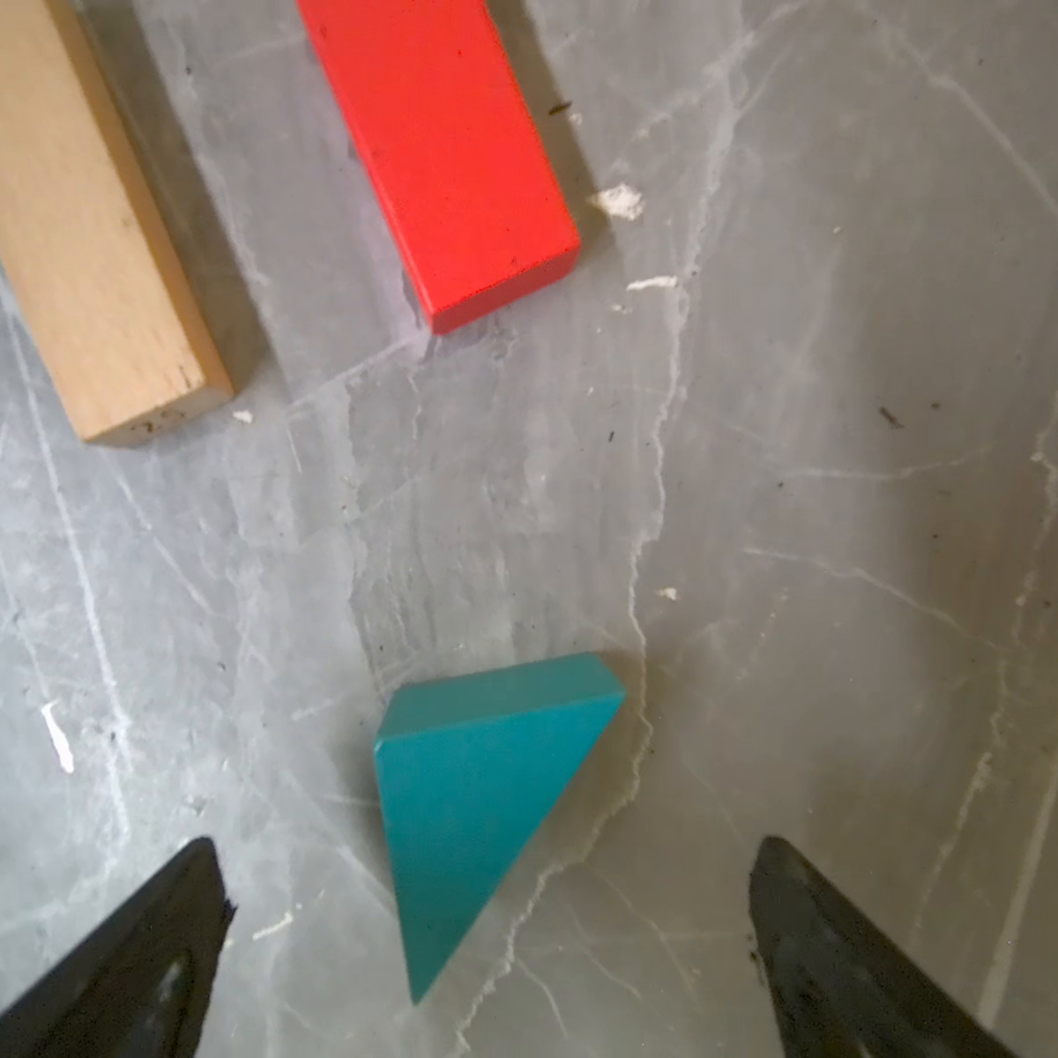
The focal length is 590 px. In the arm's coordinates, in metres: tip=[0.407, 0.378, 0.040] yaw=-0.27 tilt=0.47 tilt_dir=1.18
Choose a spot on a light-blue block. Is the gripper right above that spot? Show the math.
Light-blue block: pixel (483, 743)
Spot straight below the gripper: (461, 835)
Error right in the picture: about 0.004 m
Error up in the picture: about 0.016 m
Picture right, in the arm's axes = (cos(yaw), sin(yaw)) = (cos(-0.27), sin(-0.27)) = (0.964, -0.267)
Picture up, in the arm's axes = (-sin(yaw), cos(yaw)) = (0.267, 0.964)
Move = error right * picture right + error up * picture up = 0.004 * (0.964, -0.267) + 0.016 * (0.267, 0.964) = (0.008, 0.014) m
New position = tip + move = (0.407, 0.378) + (0.008, 0.014) = (0.415, 0.392) m
Distance to move = sqrt(0.008^2 + 0.014^2) = 0.016 m
Lined up (within 0.02 m)? 0.016 < 0.02, so yes
